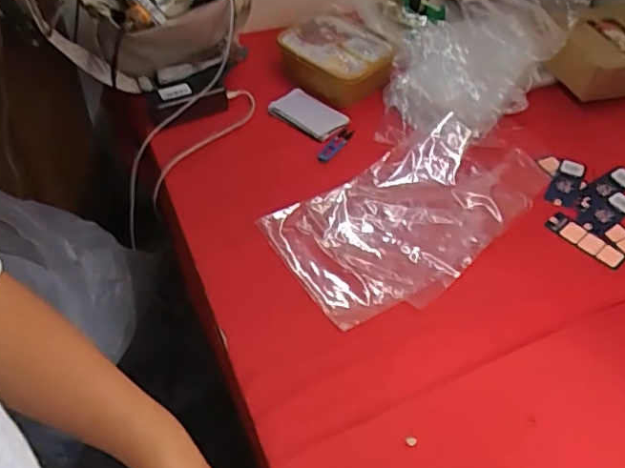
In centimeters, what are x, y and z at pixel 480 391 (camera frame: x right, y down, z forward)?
(20.3, 19.0, 66.1)

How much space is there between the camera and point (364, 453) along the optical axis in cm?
61.6

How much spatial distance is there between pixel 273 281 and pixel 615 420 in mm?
458

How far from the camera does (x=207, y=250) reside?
0.806 metres

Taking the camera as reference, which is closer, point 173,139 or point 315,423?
point 315,423

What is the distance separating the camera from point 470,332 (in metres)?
0.713

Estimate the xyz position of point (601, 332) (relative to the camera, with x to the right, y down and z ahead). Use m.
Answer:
(0.386, 0.131, 0.722)

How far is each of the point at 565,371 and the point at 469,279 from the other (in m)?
0.170

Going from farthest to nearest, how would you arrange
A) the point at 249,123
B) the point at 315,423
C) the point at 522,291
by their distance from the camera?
the point at 249,123 → the point at 522,291 → the point at 315,423

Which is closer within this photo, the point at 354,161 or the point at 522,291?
the point at 522,291

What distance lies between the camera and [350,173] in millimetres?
915

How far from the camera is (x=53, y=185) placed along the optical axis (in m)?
1.162

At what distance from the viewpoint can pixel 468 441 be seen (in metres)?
0.619

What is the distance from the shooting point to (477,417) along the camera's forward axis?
638 millimetres

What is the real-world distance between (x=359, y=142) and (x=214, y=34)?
0.335 m

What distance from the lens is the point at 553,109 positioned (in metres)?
1.055

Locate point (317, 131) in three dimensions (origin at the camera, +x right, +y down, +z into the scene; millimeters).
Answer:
(9, -185, 991)

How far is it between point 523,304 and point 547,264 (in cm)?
9.6

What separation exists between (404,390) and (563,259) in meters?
0.343

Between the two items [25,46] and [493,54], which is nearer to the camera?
[25,46]

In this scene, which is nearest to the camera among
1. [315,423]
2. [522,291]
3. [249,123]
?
[315,423]

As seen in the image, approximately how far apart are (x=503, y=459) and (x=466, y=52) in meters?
0.690

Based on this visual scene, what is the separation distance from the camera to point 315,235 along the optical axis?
824 millimetres
